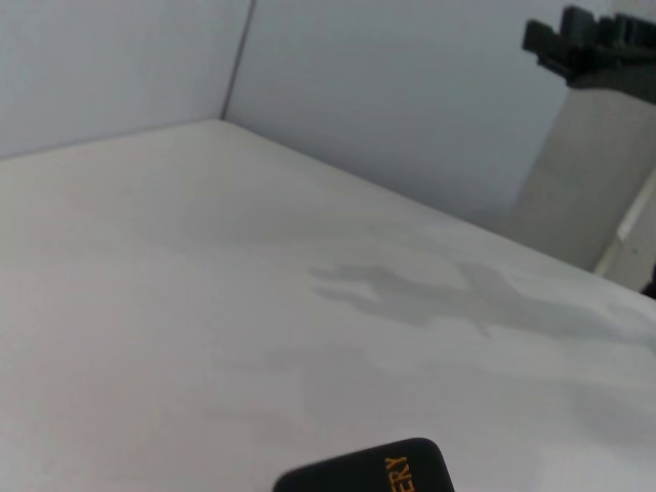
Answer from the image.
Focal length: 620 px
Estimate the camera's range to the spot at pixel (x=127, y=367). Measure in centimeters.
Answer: 31.9 centimeters.
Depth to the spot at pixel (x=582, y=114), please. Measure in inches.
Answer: 52.5 inches.
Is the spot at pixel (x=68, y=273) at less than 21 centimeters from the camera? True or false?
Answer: False.
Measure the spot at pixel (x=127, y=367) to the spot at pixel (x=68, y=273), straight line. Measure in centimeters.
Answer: 9.2 centimeters.
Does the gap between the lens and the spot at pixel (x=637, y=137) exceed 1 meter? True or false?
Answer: True.
